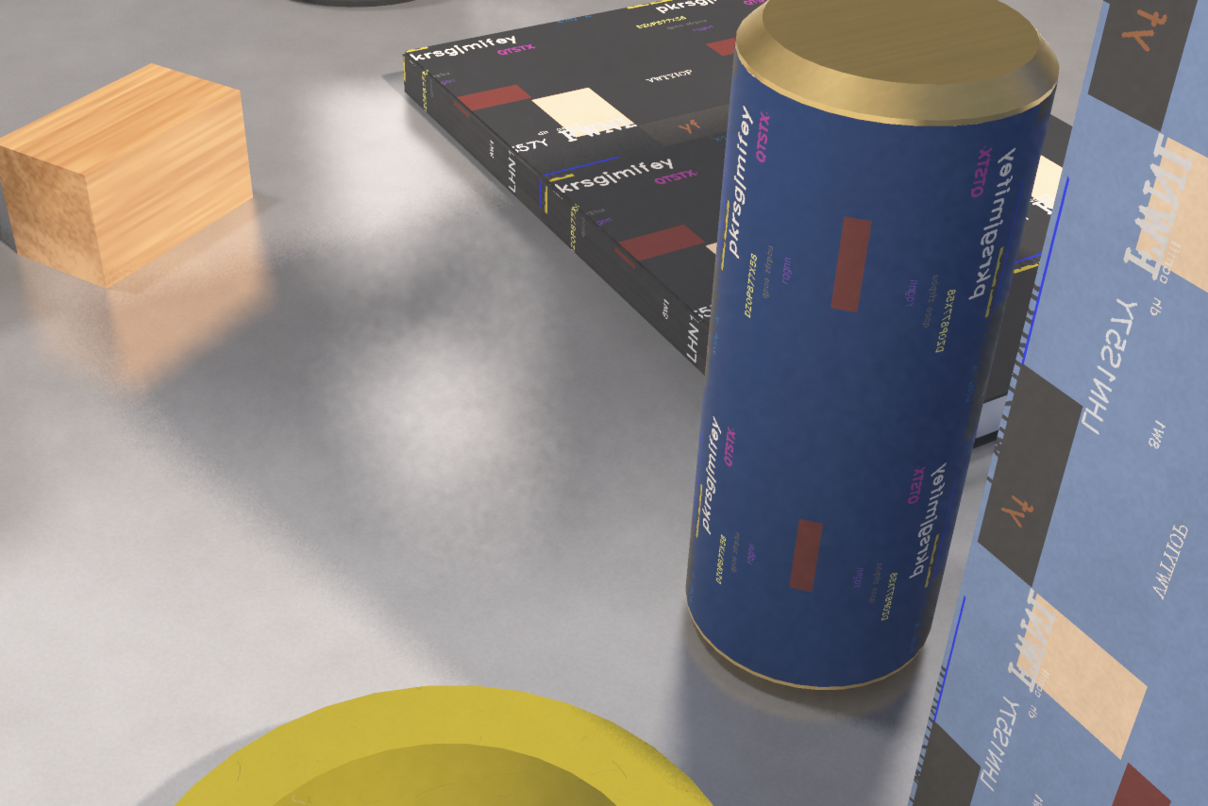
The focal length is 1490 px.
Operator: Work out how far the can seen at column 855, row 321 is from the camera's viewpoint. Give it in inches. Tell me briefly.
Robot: Approximately 10 inches.
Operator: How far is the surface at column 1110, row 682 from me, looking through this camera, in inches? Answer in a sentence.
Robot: It's about 7 inches away.
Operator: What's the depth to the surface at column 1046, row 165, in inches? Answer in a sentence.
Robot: It's roughly 18 inches from the lens.
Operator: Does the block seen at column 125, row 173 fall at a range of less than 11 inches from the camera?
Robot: nope
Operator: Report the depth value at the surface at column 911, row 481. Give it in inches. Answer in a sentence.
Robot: It's roughly 11 inches from the lens.
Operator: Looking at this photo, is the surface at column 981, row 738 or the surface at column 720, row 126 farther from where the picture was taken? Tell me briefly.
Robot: The surface at column 720, row 126.
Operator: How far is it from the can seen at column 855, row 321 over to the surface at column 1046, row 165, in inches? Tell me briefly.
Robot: ~10 inches
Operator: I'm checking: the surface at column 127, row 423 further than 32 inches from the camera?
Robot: nope
